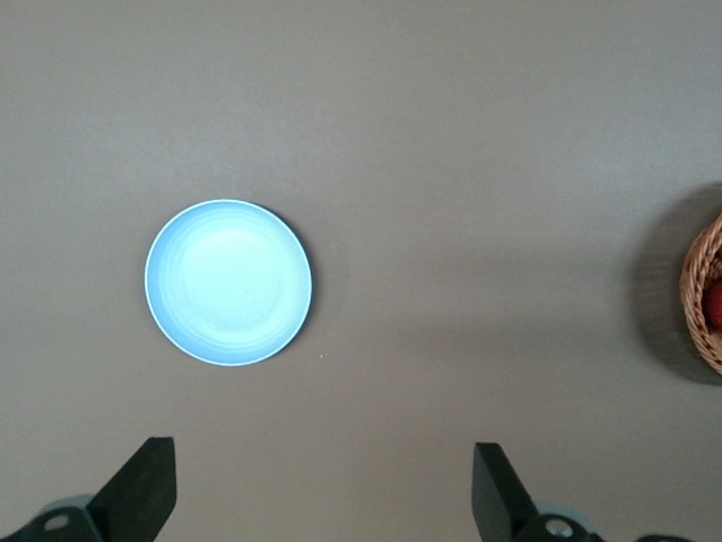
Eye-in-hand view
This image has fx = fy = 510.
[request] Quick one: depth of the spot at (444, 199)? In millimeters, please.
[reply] Around 601mm.
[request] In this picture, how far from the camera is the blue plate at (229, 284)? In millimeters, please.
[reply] Around 614mm.
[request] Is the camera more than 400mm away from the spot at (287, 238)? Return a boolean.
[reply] True
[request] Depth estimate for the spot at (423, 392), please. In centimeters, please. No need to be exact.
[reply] Around 63cm.
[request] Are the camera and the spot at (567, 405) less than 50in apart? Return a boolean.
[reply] True
